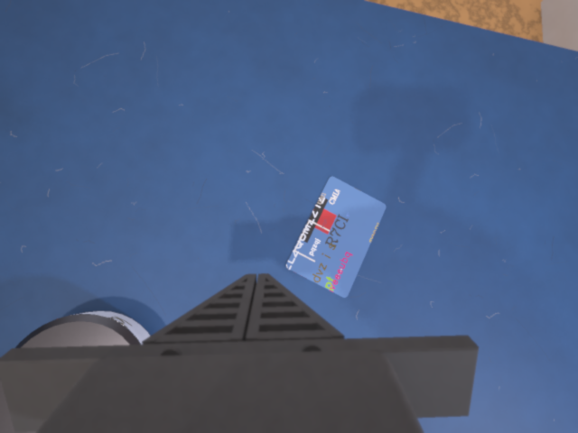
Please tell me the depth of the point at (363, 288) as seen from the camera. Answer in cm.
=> Approximately 26.4 centimetres.
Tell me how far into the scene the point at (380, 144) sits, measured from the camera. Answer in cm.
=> Approximately 29.4 centimetres.
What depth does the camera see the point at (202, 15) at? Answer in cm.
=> Approximately 29.5 centimetres.
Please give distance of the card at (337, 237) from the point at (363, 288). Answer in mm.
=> Approximately 45 millimetres.
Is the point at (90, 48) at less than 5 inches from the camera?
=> No.
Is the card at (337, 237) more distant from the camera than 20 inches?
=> No.
